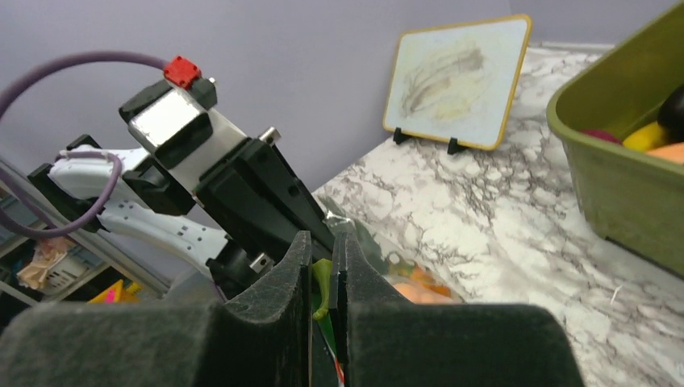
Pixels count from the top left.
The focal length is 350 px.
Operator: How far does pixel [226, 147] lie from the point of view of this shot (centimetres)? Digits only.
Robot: 25.3
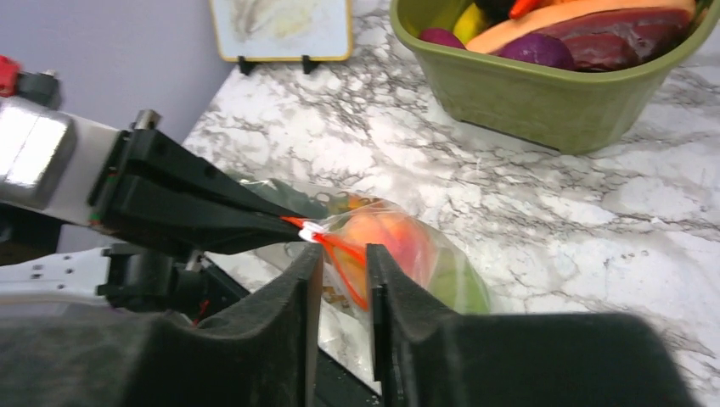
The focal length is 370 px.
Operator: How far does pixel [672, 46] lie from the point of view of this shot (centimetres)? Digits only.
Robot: 35.2
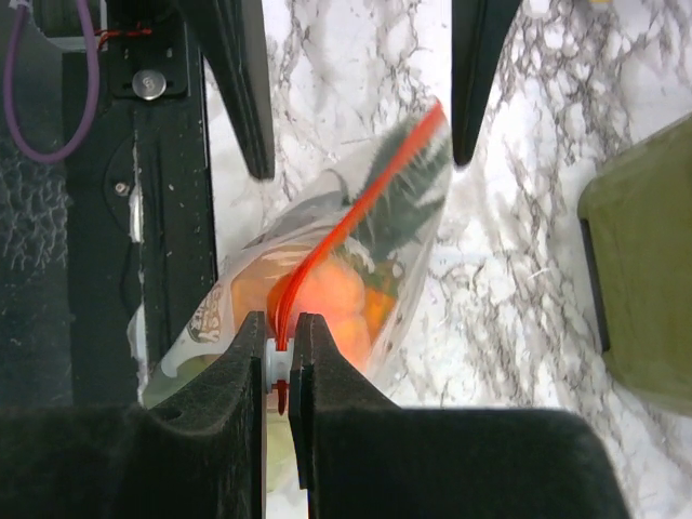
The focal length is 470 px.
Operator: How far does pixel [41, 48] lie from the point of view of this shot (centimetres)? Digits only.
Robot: 40.6
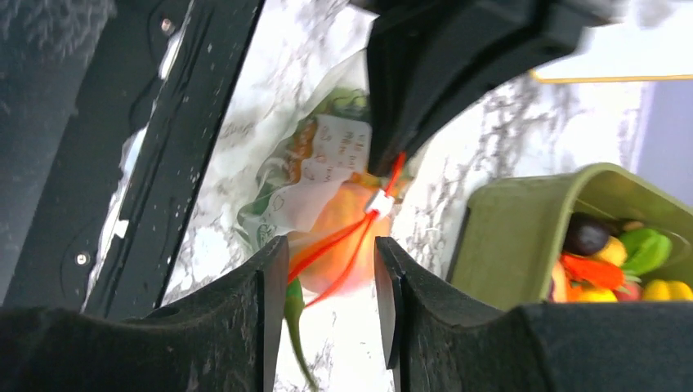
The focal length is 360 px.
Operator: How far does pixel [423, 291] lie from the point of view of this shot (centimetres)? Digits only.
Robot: 8.5
